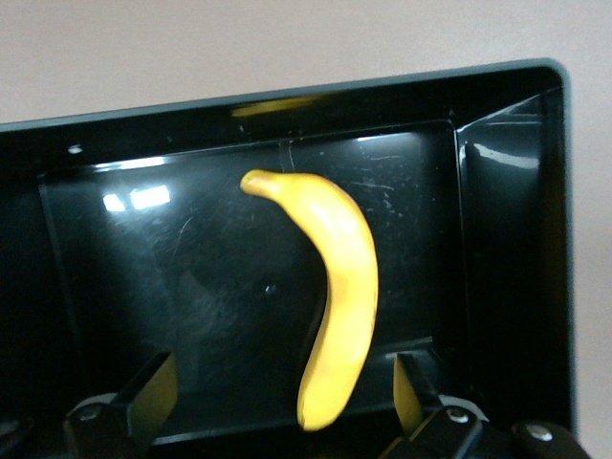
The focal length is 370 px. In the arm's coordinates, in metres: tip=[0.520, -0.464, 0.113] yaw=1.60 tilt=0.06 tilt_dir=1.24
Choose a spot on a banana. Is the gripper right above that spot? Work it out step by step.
Banana: at (316, 203)
Spot straight below the gripper: (286, 301)
Error right in the picture ≈ 0.020 m
Error up in the picture ≈ 0.073 m
Picture right, in the arm's axes = (cos(yaw), sin(yaw)) = (cos(1.60), sin(1.60)) = (-0.029, 1.000)
Picture up, in the arm's axes = (-sin(yaw), cos(yaw)) = (-1.000, -0.029)
Move = error right × picture right + error up × picture up = 0.020 × (-0.029, 1.000) + 0.073 × (-1.000, -0.029) = (-0.074, 0.018) m
New position = tip + move = (0.520, -0.464) + (-0.074, 0.018) = (0.446, -0.446) m
Distance to move = √((-0.074)² + 0.018²) = 0.076 m
Lined up (within 0.02 m)? 0.076 ≥ 0.02, so no
